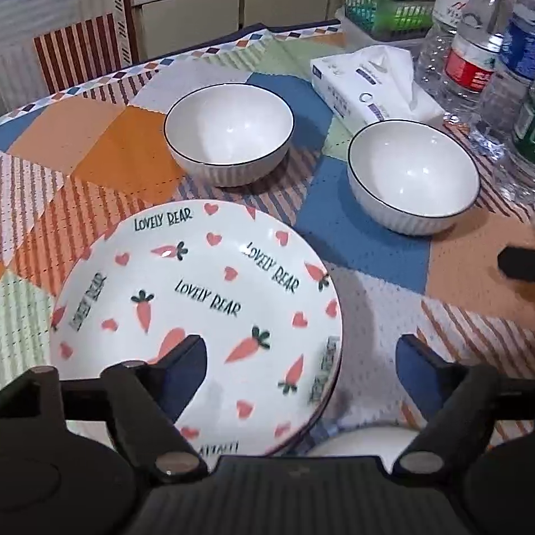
1. Which side is the plain white dish near <386, 440> on compared to the small bowl near <228, 135> in the image, right or left?
right
2. Which horizontal direction must the tissue pack itself travel to be centred in the picture?
left
3. If the plain white dish near <386, 440> stays put, does the white bowl near <410, 176> need a nudge closer to the camera or farther from the camera to meet it?
closer
